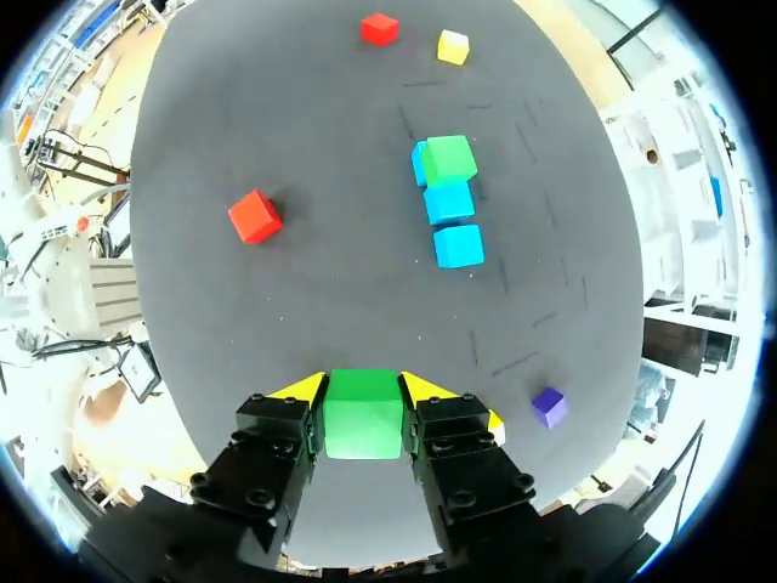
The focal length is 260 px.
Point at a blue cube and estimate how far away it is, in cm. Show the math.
Location: (457, 243)
Opposite edges: (455, 226), (462, 266)
Size in pixels = sqrt((462 - 455)^2 + (266 - 226)^2) = 41 px
Real size: about 3.0 cm
Depth = focal length * real size / size in pixels = 260 * 3.0 / 41 = 19.0 cm
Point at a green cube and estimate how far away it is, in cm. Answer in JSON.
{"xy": [362, 401], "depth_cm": 8.3}
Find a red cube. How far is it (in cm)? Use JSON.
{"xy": [255, 218], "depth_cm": 17.7}
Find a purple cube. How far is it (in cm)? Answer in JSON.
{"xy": [549, 403], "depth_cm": 20.7}
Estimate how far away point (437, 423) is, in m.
0.07
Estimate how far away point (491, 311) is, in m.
0.21
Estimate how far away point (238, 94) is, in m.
0.20
